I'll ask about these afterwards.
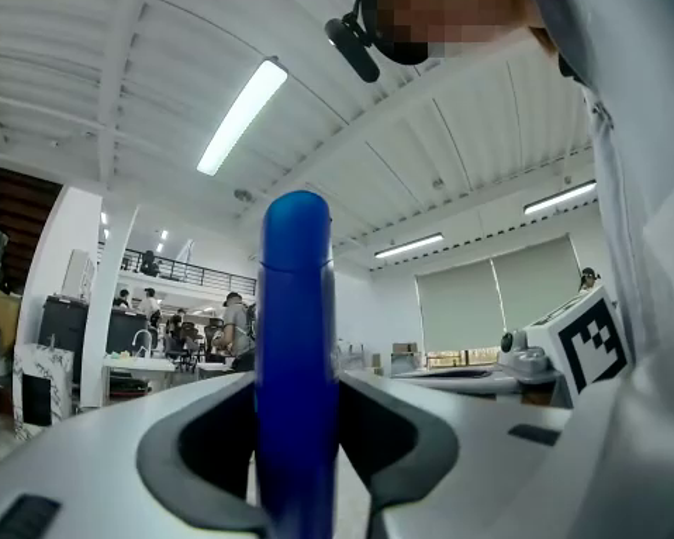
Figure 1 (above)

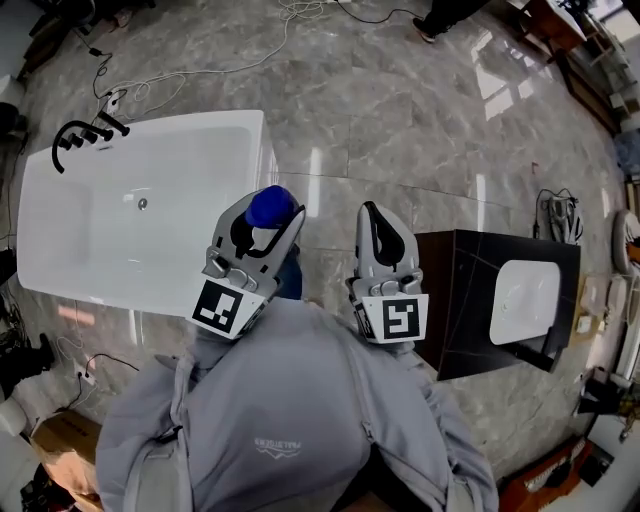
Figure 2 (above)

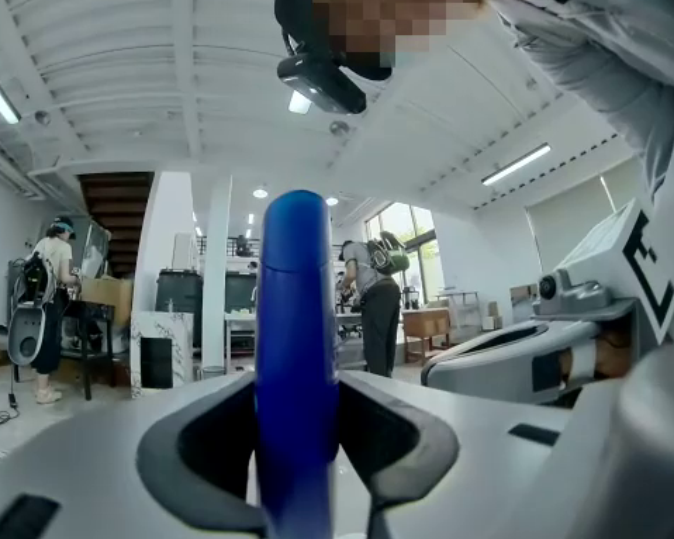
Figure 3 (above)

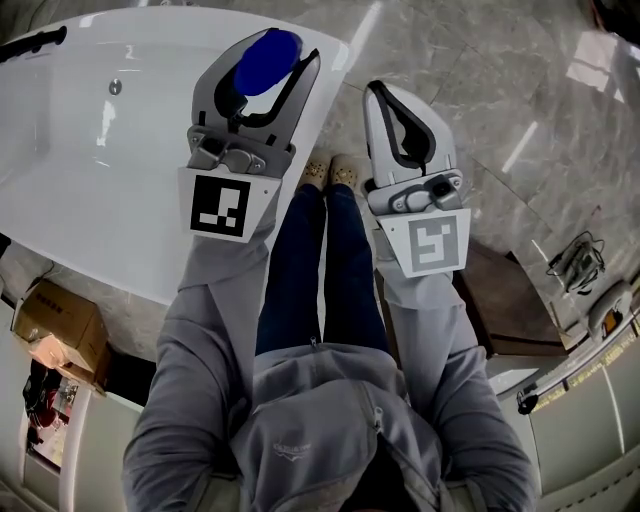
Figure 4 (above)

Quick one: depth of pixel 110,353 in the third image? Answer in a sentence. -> Measured from the camera, pixel 110,353 in the third image is 1.19 metres away.
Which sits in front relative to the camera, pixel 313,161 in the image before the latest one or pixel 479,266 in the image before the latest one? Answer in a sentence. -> Measured from the camera, the closer of pixel 313,161 in the image before the latest one and pixel 479,266 in the image before the latest one is pixel 313,161 in the image before the latest one.
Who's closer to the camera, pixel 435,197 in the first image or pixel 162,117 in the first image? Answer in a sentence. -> In the comparison between pixel 435,197 in the first image and pixel 162,117 in the first image, the closer to the camera is pixel 162,117 in the first image.
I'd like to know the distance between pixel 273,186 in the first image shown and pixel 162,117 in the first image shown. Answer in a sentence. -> Taking depth into account, pixel 273,186 in the first image shown and pixel 162,117 in the first image shown are 1.34 metres apart.
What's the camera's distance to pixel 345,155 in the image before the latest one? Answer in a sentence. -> The z-distance from the camera to pixel 345,155 in the image before the latest one is 2.50 metres.
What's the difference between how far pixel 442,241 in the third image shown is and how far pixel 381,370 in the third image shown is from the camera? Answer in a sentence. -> The front-to-back separation from pixel 381,370 in the third image shown back to pixel 442,241 in the third image shown is 3.53 metres.
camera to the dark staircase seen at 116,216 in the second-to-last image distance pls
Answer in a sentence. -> From where the picture was taken, the dark staircase seen at 116,216 in the second-to-last image is about 2.13 metres away.
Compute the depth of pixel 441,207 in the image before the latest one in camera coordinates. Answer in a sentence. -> The camera sees pixel 441,207 in the image before the latest one at a depth of 3.87 metres.
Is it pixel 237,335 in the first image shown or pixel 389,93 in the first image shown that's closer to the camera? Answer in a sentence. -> Of pixel 237,335 in the first image shown and pixel 389,93 in the first image shown, nearest the camera position is pixel 389,93 in the first image shown.
